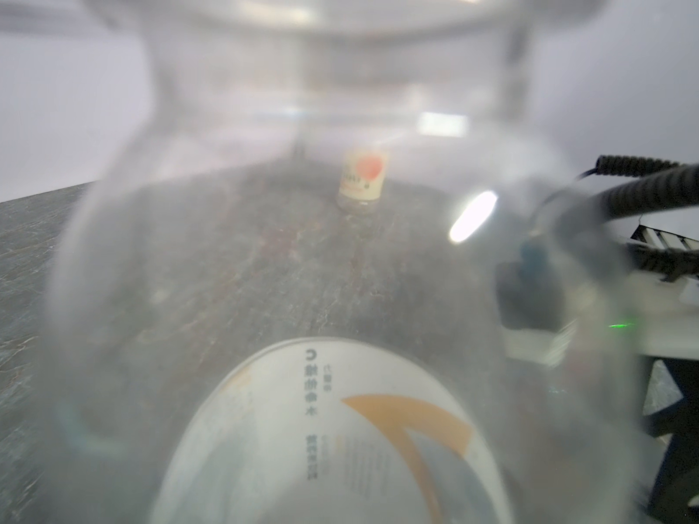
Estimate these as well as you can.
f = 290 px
Identify whichever of the spot at pixel [5, 482] and the spot at pixel [47, 79] lies farther from the camera. the spot at pixel [47, 79]
Which of these two is further from the camera: the spot at pixel [60, 88], the spot at pixel [63, 225]? the spot at pixel [60, 88]
What's the straight distance from the spot at pixel [60, 88] over to the spot at pixel [63, 225] (cm)? approx. 20.1 cm
How far off is the spot at pixel [27, 329] from whoever took this picture (cm)? approx. 19.8 cm
What's the depth of the spot at pixel [35, 19] in this frame (cm)? approx. 32.3 cm
Next, the distance between the spot at pixel [47, 79] and the spot at pixel [5, 482]. Answer in cm. approx. 44.6 cm
Kindly provide the distance between the spot at pixel [14, 122] and the spot at pixel [35, 19]. Answer in cm. approx. 11.7 cm
